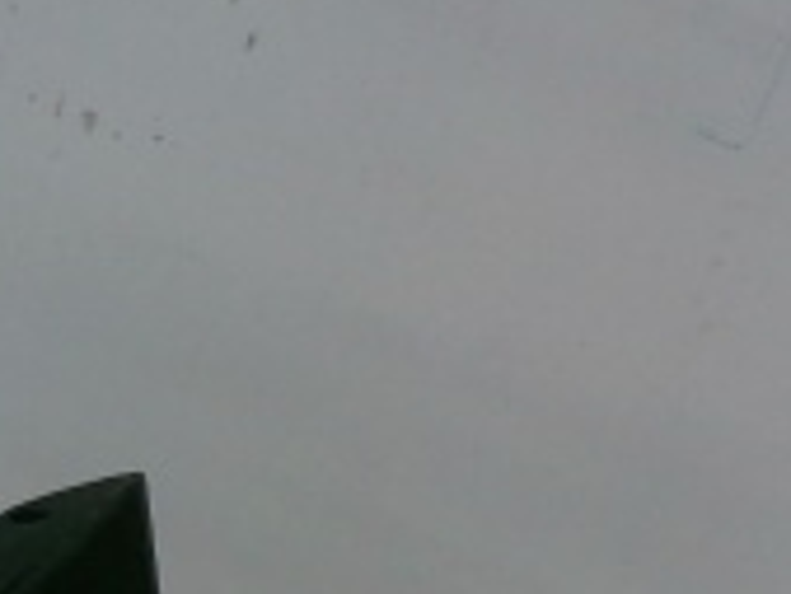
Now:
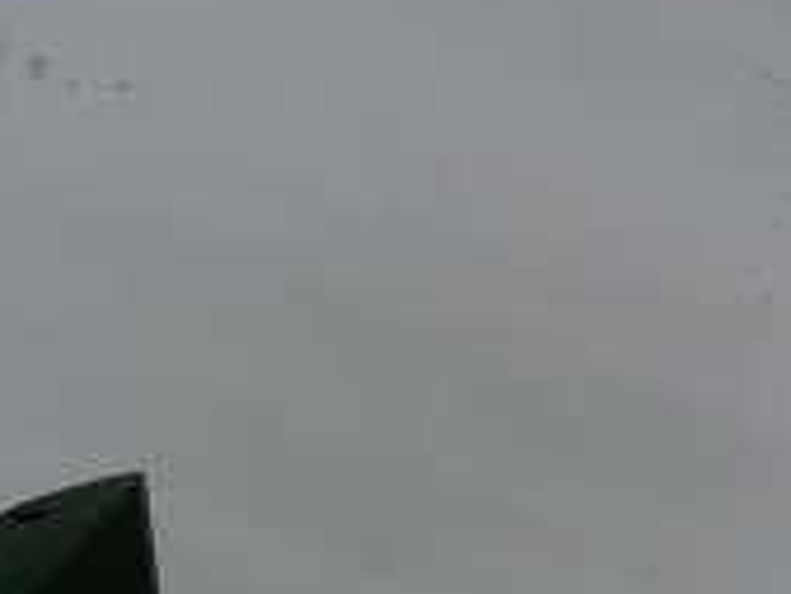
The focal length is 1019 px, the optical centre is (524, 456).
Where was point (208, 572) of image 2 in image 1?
[212, 566]
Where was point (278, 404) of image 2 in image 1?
[280, 413]
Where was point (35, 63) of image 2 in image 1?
[87, 118]
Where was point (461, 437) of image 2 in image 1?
[439, 445]
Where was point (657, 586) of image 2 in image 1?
[614, 585]
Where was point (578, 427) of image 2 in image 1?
[543, 437]
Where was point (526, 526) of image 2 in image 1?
[497, 526]
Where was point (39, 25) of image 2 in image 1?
[93, 87]
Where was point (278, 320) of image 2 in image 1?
[283, 339]
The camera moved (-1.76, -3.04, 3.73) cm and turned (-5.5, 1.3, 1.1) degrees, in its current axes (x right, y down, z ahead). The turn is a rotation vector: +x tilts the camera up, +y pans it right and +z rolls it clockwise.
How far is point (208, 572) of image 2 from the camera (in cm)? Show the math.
Same point in image 1: (212, 566)
Lens distortion: small
Corrected for the turn = (212, 566) rotated by (5.5, -1.3, -1.1) degrees = (190, 474)
Parallax in y = 474 - 572 = -98 px
Pixels from centre = 474 - 456 = 18 px
Depth = (focal length · move down - pixels from centre · move ahead) / parallax = (1019 · (-3.04) - 18 · 3.73) / (-98) = (-3097.76 - 67.14) / (-98) = -3164.9 / (-98) = 32.3 cm
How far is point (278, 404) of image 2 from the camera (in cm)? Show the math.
Same point in image 1: (280, 413)
Lens distortion: small
Corrected for the turn = (280, 413) rotated by (5.5, -1.3, -1.1) degrees = (251, 319)
Parallax in y = 319 - 404 = -85 px
Pixels from centre = 319 - 456 = -137 px
Depth = (focal length · move down - pixels from centre · move ahead) / parallax = (1019 · (-3.04) - (-137) · 3.73) / (-85) = (-3097.76 - (-511.01)) / (-85) = -2586.75 / (-85) = 30.4 cm
